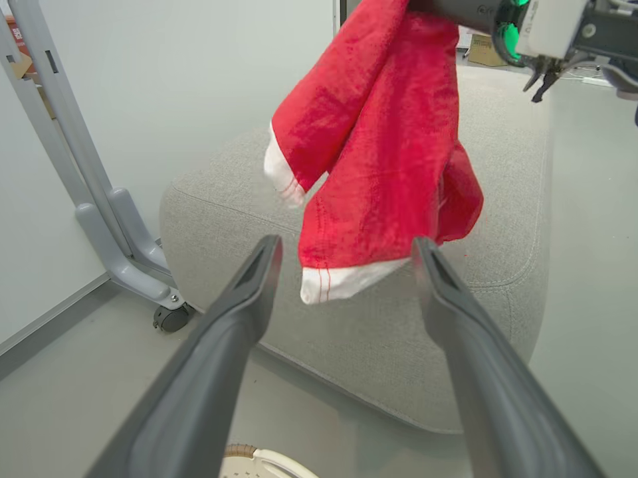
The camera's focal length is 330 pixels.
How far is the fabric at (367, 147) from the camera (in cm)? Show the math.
True span: about 12.8 cm
Opposite edges: (264, 163), (457, 134)
Apparent span = sqrt((457 - 264)^2 + (163 - 134)^2) = 195 px
Distance from the camera = focal length * true span / apparent span = 330 * 12.8 / 195 = 21.7 cm
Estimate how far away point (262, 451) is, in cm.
34.3
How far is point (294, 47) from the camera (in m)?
1.060
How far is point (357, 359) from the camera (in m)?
0.392
